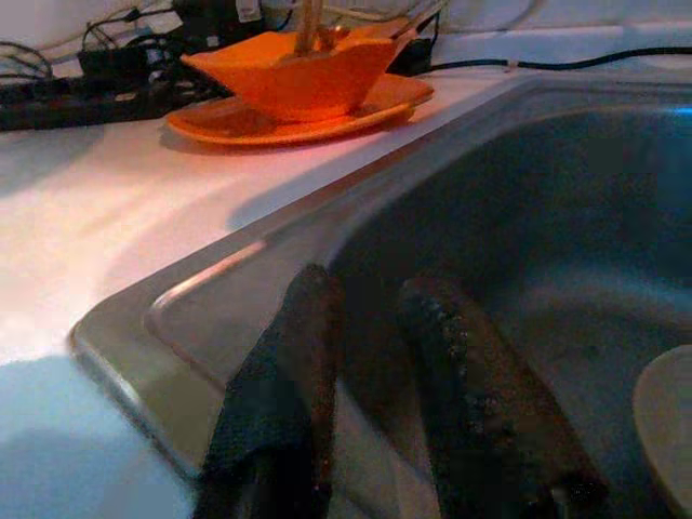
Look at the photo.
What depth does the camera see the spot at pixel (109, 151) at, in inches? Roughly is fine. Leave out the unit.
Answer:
15
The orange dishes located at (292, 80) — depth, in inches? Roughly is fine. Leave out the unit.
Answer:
13
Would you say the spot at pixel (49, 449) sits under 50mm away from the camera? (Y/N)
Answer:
N
